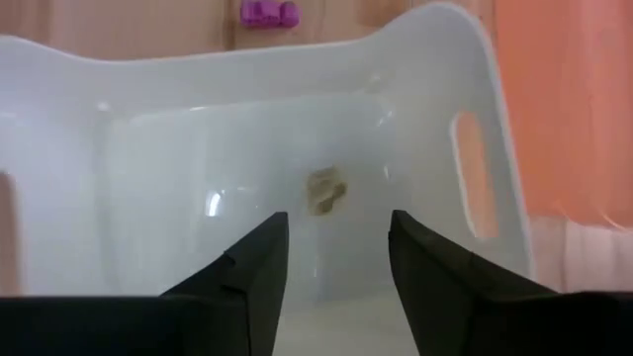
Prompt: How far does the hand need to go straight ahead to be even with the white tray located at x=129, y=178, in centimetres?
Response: 7.0 centimetres

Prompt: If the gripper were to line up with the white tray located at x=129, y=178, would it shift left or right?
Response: left

